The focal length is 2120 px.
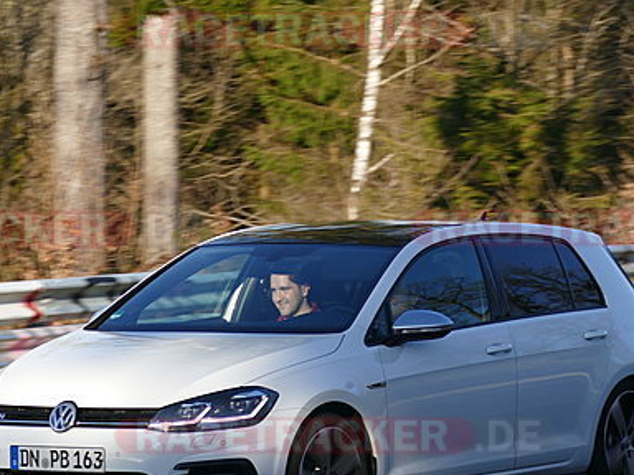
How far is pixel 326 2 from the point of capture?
28.7 m

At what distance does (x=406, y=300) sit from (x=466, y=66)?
19.4m

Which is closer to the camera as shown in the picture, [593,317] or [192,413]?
[192,413]

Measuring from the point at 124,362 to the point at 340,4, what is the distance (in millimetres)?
19555

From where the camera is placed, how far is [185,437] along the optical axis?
30.5ft

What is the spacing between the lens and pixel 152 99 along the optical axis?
965 inches

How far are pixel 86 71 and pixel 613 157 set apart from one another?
1318 cm

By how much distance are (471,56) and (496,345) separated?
62.8 ft

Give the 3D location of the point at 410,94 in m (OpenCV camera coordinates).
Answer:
(1.31, -2.01, 29.81)

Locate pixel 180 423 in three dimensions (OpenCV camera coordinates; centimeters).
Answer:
(-60, 82, 931)

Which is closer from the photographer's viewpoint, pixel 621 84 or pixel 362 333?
pixel 362 333

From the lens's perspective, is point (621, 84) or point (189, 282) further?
point (621, 84)

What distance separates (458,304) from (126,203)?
17205 mm

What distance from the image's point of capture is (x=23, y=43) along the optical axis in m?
27.9

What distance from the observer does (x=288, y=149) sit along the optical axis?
2943 centimetres

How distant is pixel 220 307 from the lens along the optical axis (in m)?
10.5

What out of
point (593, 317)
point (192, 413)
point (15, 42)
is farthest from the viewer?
point (15, 42)

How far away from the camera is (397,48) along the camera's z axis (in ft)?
95.9

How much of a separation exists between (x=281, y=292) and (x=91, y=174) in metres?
11.3

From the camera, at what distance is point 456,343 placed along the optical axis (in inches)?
417

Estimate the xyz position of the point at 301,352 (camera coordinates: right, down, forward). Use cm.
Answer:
(-7, 53, 979)

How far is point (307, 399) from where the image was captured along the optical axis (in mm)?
9592

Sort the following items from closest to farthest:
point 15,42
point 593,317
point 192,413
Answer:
1. point 192,413
2. point 593,317
3. point 15,42
